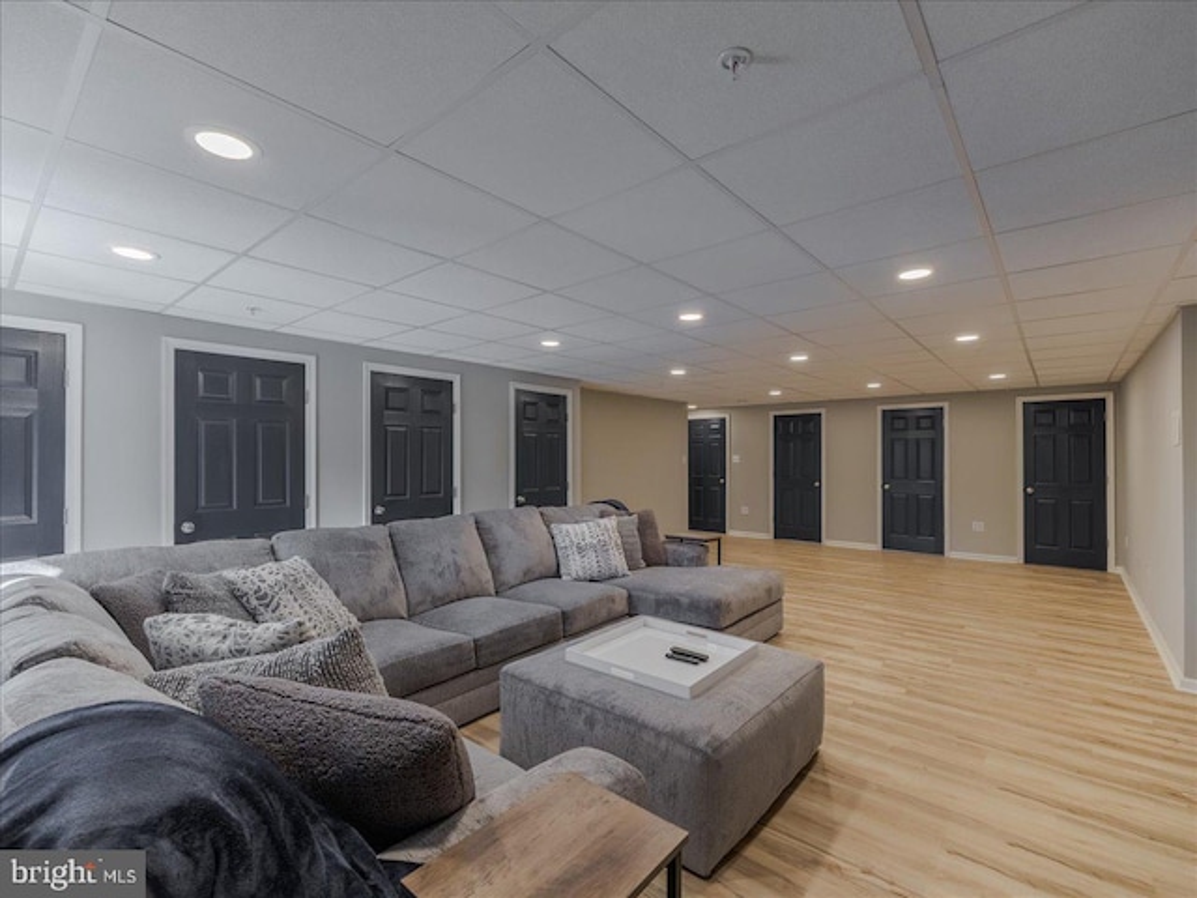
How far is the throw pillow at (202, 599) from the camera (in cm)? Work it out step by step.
Endpoints: (165, 606), (251, 616)
Actual size ≈ 32.7 cm
Apparent size = √((251 − 165)² + (616 − 606)²) = 87 px
Focal length ≈ 560 px
Depth = focal length × actual size ÷ apparent size = 560 × 32.7 ÷ 87 = 210.5 cm
